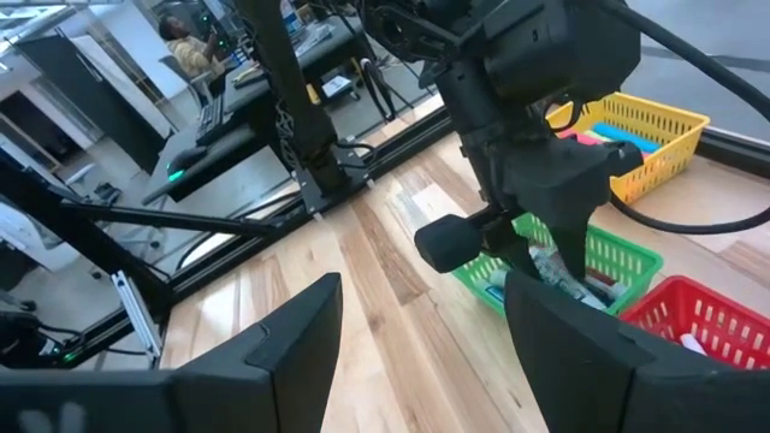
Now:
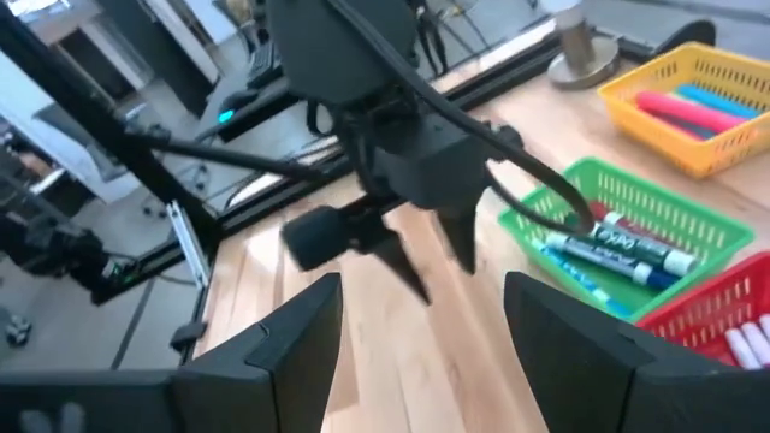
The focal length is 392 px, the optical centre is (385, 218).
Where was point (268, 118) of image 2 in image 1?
[220, 173]
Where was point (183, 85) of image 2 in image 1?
[135, 142]
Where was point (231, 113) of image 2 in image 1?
[181, 172]
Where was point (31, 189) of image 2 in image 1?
out of view
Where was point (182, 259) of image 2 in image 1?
[130, 329]
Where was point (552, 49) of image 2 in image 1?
hidden
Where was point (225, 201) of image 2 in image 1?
[176, 263]
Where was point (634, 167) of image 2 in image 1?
hidden
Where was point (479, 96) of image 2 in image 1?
[421, 142]
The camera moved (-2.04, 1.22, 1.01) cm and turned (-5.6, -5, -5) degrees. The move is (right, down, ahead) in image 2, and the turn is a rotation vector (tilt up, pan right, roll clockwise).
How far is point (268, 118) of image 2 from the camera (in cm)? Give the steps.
Same point in image 1: (220, 173)
Lens distortion: small
With the camera's turn undone = (220, 173) rotated by (5.6, 5, 5) degrees = (262, 123)
Parallax in x = 262 - 268 = -6 px, too small to triangulate
Depth by eye ~ 104.6 cm
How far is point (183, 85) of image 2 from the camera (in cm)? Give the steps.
Same point in image 1: (135, 142)
Lens distortion: small
With the camera's turn undone = (135, 142) rotated by (5.6, 5, 5) degrees = (184, 86)
Parallax in x = 184 - 183 = 1 px, too small to triangulate
Depth by eye ~ 357.3 cm
